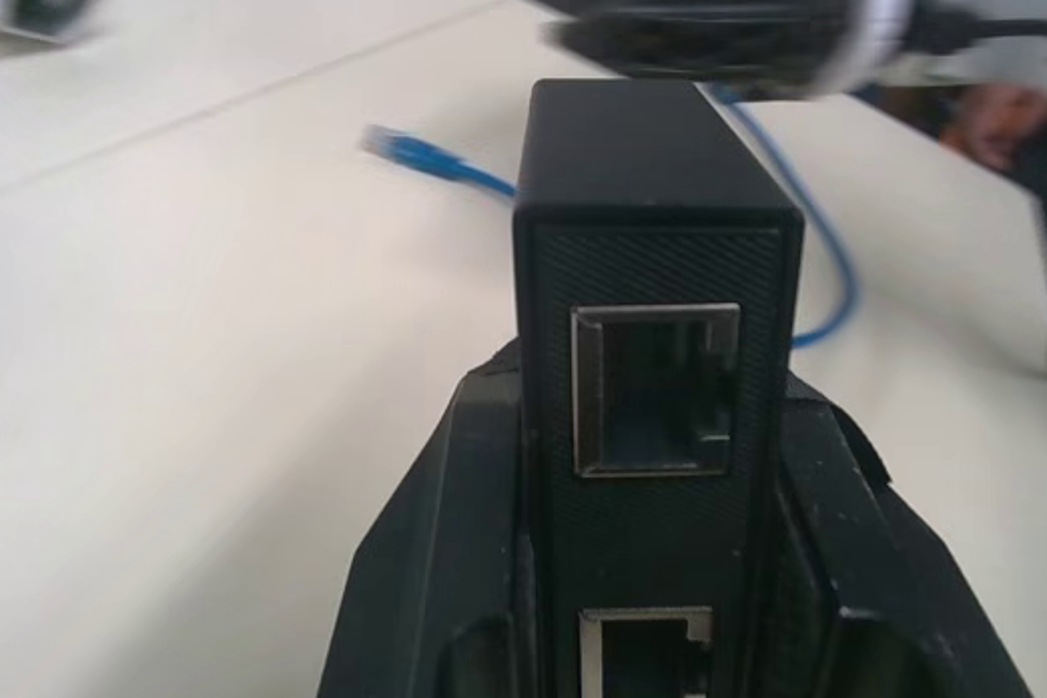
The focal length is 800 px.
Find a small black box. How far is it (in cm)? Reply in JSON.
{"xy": [658, 241], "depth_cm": 6.0}
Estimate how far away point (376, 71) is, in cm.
37.9
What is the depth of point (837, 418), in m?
0.077
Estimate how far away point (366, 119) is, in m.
0.345
